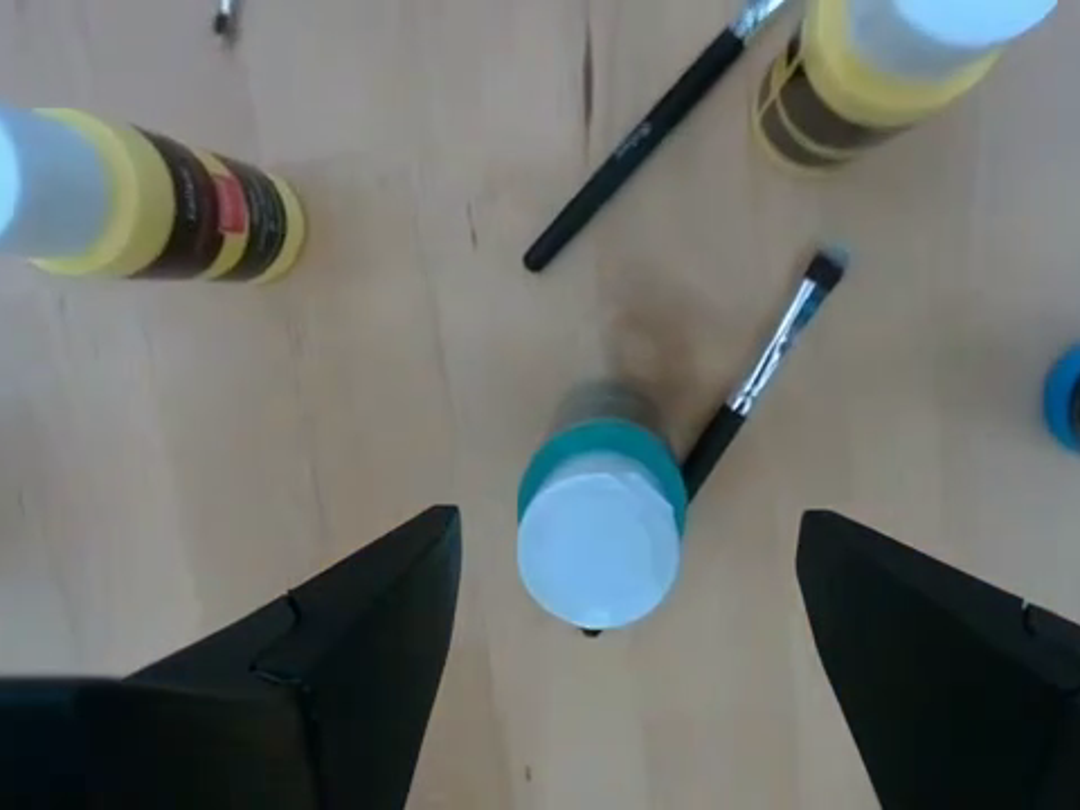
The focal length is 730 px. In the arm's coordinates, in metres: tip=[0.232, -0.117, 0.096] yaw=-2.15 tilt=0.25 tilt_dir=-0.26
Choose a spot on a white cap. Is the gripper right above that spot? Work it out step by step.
White cap: at (599, 534)
Spot straight below the gripper: (627, 522)
Offset right in the picture ≈ -0.005 m
Offset up in the picture ≈ -0.002 m
Picture right, in the arm's axes = (cos(yaw), sin(yaw)) = (cos(-2.15), sin(-2.15)) = (-0.547, -0.837)
Picture up, in the arm's axes = (-sin(yaw), cos(yaw)) = (0.837, -0.547)
Move = offset right × picture right + offset up × picture up = -0.005 × (-0.547, -0.837) + (-0.002) × (0.837, -0.547) = (0.001, 0.005) m
Target = tip + move = (0.232, -0.117) + (0.001, 0.005) = (0.233, -0.112) m
Distance to move = √(0.001² + 0.005²) = 0.005 m
Lined up (within 0.02 m)? 0.005 < 0.02, so yes
